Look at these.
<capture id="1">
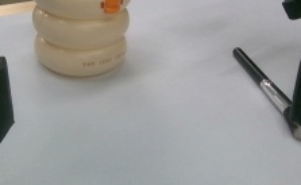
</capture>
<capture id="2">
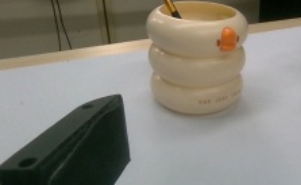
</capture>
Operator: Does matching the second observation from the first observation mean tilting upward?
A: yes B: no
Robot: A
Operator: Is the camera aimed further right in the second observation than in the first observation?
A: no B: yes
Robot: A
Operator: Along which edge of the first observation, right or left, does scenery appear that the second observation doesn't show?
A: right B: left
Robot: A
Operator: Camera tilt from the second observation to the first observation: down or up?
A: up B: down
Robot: B
